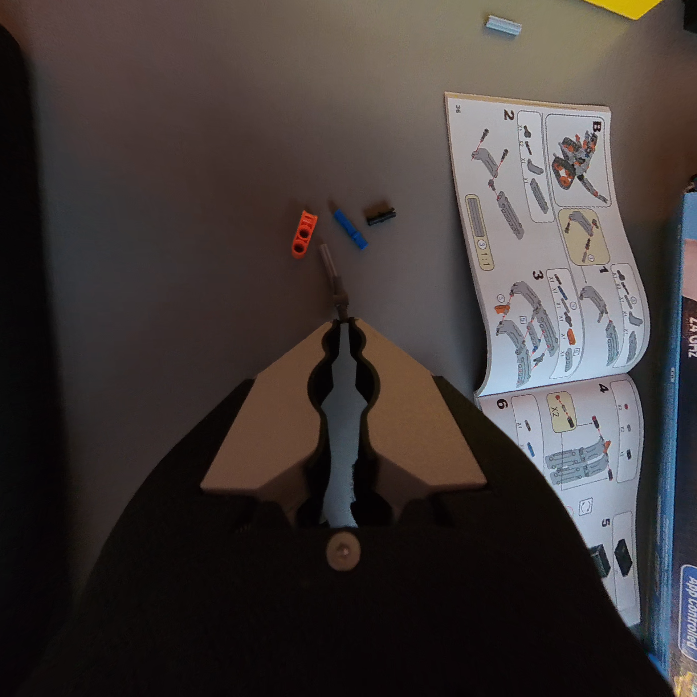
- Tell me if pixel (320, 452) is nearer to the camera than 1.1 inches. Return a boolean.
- False
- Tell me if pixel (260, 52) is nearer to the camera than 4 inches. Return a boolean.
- False
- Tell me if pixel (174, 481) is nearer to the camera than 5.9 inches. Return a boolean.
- True
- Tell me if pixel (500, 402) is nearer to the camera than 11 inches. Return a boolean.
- True
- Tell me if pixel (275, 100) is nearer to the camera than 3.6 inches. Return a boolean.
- False
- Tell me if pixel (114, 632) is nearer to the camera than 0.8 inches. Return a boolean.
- False
